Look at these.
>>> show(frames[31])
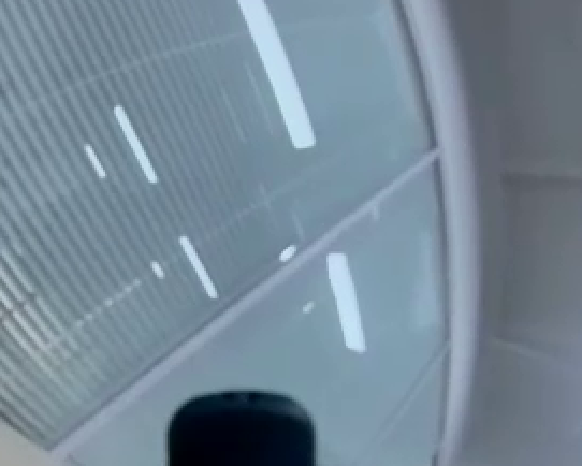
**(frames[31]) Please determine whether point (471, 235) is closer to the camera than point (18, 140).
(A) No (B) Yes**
(A) No

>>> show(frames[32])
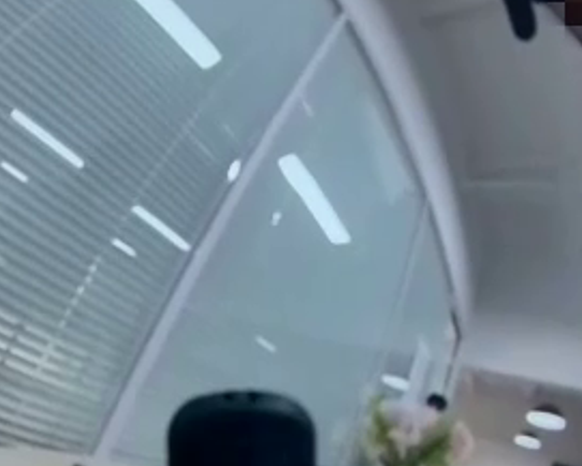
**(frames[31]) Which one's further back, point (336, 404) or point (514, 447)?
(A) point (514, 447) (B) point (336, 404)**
(A) point (514, 447)

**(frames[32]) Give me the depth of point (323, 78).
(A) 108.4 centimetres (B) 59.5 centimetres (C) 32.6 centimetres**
(A) 108.4 centimetres

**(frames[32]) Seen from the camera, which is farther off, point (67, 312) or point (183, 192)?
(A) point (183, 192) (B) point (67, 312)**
(A) point (183, 192)

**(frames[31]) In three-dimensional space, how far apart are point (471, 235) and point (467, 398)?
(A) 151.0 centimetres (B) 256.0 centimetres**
(A) 151.0 centimetres

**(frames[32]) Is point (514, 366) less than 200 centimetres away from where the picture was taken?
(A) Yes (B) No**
(B) No

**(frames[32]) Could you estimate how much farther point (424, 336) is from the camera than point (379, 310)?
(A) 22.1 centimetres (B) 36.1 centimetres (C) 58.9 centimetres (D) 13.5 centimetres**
(C) 58.9 centimetres

